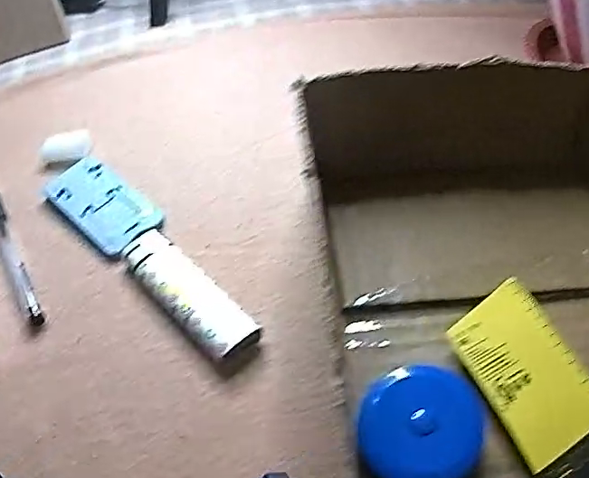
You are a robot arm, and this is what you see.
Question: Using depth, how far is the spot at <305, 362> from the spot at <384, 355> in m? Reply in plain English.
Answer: Taking depth into account, the spot at <305, 362> and the spot at <384, 355> are 0.034 m apart.

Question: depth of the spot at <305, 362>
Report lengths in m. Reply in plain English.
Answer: The distance between the camera and the spot at <305, 362> comes out to 0.233 m.

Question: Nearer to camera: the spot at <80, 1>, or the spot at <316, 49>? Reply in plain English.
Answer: Between the spot at <80, 1> and the spot at <316, 49>, the lens is nearest to the spot at <316, 49>.

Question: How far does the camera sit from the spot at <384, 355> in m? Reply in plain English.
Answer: The picture puts the spot at <384, 355> at a depth of 0.228 m.

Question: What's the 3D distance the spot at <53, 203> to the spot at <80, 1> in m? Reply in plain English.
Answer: The estimated distance from the spot at <80, 1> to the spot at <53, 203> is 0.287 m.

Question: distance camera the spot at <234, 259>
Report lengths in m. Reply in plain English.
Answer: The estimated depth of the spot at <234, 259> from the camera is 0.270 m.

